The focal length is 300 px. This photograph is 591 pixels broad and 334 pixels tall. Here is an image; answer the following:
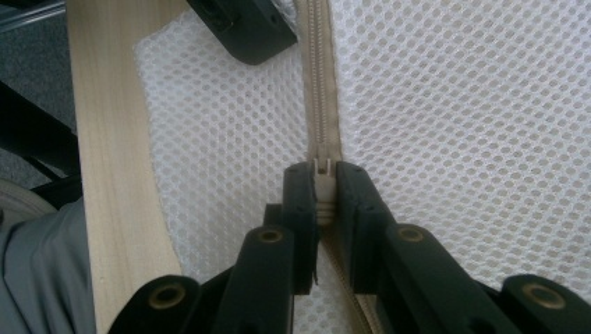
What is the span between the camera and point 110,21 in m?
0.152

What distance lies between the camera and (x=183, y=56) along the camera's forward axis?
5.13 inches

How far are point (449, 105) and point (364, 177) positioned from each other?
0.198ft

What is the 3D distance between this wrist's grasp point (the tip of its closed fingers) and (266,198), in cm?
2.2

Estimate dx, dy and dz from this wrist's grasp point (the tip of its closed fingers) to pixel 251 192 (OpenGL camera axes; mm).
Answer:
(-26, -4, -8)

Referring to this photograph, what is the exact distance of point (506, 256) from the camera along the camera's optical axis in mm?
106

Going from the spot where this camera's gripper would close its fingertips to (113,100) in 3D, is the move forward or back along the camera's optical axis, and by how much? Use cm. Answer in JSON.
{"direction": "forward", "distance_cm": 2.9}

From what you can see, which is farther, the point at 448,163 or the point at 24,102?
the point at 24,102

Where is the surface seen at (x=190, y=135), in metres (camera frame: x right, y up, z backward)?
(-0.044, 0.013, -0.128)

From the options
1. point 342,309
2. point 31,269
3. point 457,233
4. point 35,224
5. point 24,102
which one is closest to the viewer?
point 342,309

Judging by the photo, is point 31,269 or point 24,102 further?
point 24,102

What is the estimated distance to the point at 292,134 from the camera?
107 mm

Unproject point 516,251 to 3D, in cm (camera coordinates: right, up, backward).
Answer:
(7.9, -3.0, -10.7)

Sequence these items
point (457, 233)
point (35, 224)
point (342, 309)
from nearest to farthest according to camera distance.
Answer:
point (342, 309) < point (457, 233) < point (35, 224)

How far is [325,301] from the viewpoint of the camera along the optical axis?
9.1 centimetres

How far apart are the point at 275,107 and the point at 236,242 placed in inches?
2.22

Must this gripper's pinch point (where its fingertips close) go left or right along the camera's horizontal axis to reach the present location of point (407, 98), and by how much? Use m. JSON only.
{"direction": "right", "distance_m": 0.036}

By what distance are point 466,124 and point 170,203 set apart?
12.3 centimetres

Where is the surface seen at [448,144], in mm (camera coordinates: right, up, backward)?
(60, 9, -118)

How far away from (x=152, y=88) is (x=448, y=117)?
0.125 metres

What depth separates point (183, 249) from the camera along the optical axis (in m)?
0.122

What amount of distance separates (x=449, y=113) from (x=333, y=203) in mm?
66

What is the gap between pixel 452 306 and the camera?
0.048m

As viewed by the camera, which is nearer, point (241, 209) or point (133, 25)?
point (241, 209)

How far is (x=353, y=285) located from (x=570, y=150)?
4.02 inches

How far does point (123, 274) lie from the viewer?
0.122 m

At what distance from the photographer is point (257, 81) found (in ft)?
0.418
